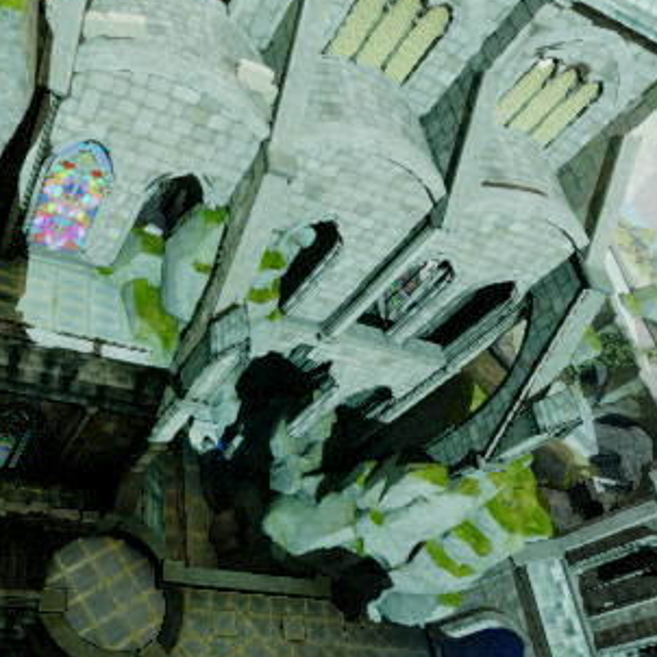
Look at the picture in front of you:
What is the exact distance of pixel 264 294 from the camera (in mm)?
22486

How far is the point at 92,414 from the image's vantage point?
20.7 metres

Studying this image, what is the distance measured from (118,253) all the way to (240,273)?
478 cm

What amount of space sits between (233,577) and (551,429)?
43.1ft

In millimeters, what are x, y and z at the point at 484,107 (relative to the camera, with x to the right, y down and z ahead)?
(4103, -6088, 22200)

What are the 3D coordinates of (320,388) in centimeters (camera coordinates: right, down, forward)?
(-58, 312, 3542)

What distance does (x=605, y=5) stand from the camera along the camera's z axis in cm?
2225

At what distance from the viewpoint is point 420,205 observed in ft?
73.7

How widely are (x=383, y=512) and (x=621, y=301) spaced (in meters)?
41.1

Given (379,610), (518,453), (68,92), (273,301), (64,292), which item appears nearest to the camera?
(68,92)

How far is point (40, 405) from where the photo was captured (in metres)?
20.5

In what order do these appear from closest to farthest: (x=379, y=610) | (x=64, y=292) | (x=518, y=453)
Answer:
1. (x=64, y=292)
2. (x=518, y=453)
3. (x=379, y=610)

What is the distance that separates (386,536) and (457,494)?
377cm

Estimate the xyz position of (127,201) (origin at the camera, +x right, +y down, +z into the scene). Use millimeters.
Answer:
(-5856, -3622, 19899)

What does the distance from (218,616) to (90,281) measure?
1453 cm

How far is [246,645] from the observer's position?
26.7 metres

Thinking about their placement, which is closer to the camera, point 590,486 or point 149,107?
point 149,107

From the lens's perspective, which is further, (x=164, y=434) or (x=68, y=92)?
(x=164, y=434)

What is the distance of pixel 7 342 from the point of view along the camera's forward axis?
19091mm

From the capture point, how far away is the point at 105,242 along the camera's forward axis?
2097 cm

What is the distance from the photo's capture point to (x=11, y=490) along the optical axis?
2326cm

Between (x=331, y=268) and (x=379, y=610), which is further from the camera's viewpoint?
(x=379, y=610)

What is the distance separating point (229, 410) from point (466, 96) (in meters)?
23.6
